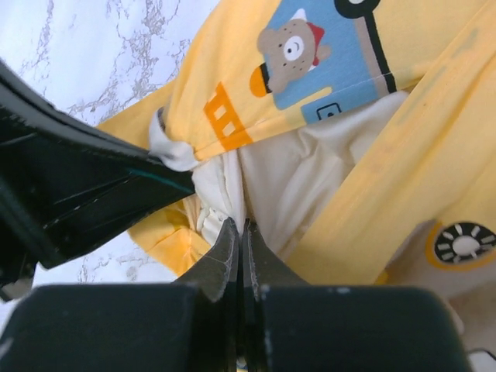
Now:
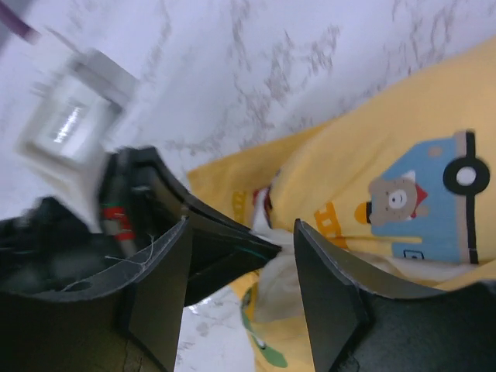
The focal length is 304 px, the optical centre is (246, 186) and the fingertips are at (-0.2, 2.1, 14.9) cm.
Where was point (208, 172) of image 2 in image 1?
[112, 120]
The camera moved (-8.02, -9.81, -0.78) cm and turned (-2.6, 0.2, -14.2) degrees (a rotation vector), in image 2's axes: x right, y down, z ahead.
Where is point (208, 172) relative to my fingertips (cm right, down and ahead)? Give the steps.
Same point in image 1: (112, 120)
Lens distortion: small
Without the rotation = (112, 120) rotated by (2.6, -0.2, 14.2) degrees = (131, 74)
Shift in y = 74 - 172 = -98 px
Pixels from centre = 74 - 186 = -112 px
Depth = (focal length * move down - pixels from centre * move ahead) / shift = (304 * (-9.81) - (-112) * (-0.78)) / (-98) = (-2982.24 - 87.36) / (-98) = -3069.6 / (-98) = 31.3 cm
Right of the camera = (x - centre x) * depth / focal length = (208 - 246) * 31.3 / 304 = -3.9 cm
Down from the camera = (y - centre y) * depth / focal length = (172 - 186) * 31.3 / 304 = -1.4 cm
Offset = (right, down, depth) - fingertips = (-3.9, -1.4, 31.3) - (-0.2, 2.1, 14.9) = (-3.7, -3.5, 16.4) cm
Between the fingers? no
